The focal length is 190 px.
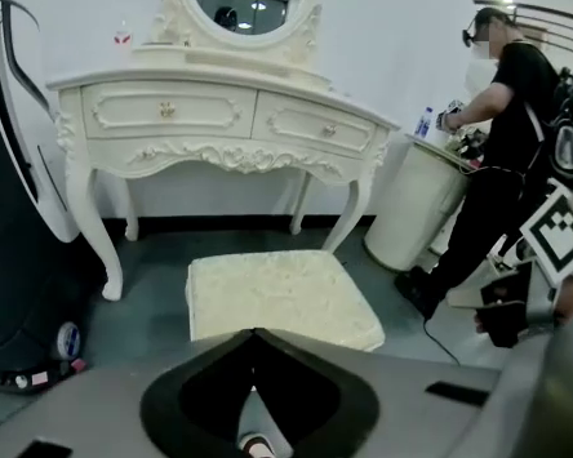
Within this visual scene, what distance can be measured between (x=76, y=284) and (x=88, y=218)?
312 millimetres

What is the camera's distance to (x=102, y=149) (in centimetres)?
30.4

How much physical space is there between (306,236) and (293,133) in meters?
0.846

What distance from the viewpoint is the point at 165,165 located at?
399 mm

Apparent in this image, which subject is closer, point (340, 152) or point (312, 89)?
point (312, 89)

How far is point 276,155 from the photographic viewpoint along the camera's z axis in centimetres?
51.4

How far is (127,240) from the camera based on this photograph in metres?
0.814

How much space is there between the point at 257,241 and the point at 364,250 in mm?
741

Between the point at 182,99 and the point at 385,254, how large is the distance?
4.213 feet

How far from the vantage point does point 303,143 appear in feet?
1.714

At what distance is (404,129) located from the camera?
3.676 ft

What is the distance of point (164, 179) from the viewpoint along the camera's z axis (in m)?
0.798

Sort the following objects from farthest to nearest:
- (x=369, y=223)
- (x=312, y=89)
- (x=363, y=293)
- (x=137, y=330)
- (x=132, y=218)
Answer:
(x=369, y=223)
(x=363, y=293)
(x=132, y=218)
(x=137, y=330)
(x=312, y=89)

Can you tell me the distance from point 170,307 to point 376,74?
4.761 ft

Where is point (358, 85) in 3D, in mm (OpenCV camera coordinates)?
(380, -702, 851)

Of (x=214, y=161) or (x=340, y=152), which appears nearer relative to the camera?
(x=214, y=161)

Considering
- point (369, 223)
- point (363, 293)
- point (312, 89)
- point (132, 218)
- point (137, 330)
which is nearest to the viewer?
point (312, 89)

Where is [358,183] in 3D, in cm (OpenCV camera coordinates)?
(26.0, -16.1, 69.9)

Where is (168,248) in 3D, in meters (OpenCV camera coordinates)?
(-0.595, 0.098, 0.868)

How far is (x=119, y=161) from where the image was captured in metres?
0.335

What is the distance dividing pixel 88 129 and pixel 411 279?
154.6cm

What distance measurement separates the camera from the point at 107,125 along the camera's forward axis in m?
0.277

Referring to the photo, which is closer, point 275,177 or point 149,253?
point 149,253
